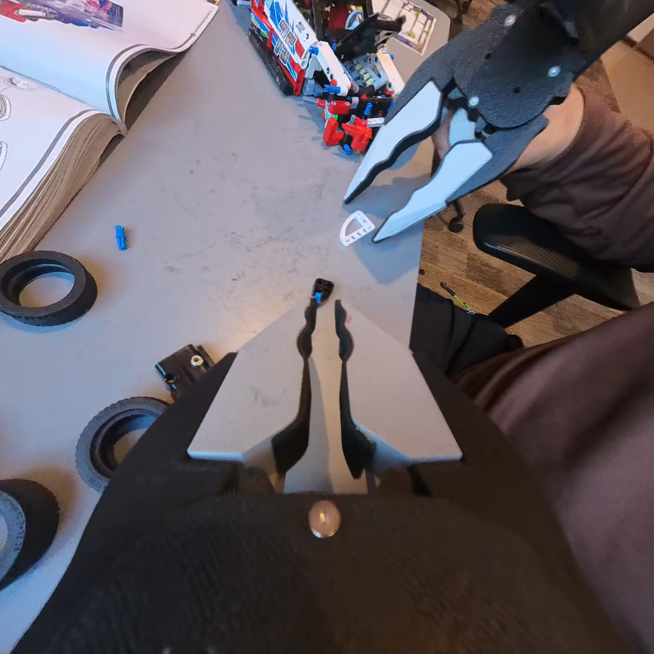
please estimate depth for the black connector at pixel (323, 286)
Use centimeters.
21.0 centimeters
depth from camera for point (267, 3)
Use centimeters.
28.5 centimeters
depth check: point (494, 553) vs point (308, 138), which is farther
Point (308, 138)
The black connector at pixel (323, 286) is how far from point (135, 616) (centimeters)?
18.7 centimeters
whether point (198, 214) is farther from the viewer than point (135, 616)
Yes
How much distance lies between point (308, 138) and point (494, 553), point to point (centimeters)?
33.1 centimeters
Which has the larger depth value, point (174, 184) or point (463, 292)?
Point (463, 292)
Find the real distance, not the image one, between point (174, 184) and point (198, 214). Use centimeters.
3.2 centimeters
